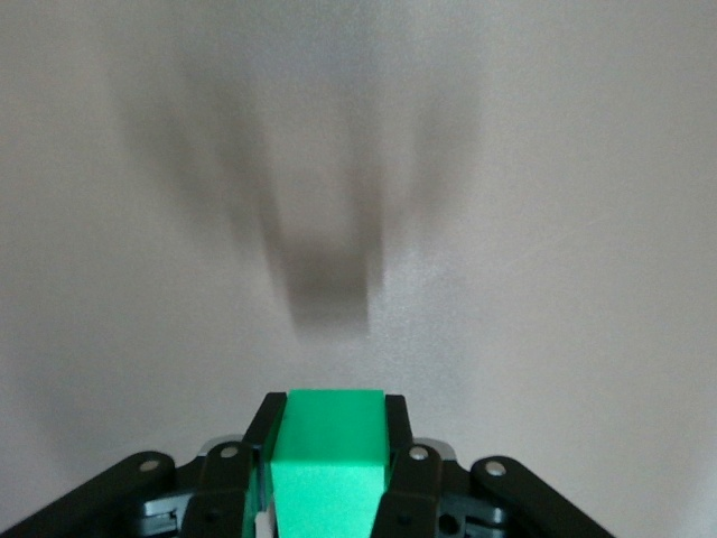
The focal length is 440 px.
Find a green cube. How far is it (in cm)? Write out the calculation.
Location: (329, 462)
Endpoints: (271, 464), (388, 464)
Span in pixels = 388 - 271 = 117 px
True span: about 3.1 cm
Depth = focal length * true span / span in pixels = 440 * 3.1 / 117 = 11.7 cm
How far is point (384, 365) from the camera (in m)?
0.221
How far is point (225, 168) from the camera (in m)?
0.180
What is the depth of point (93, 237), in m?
0.188
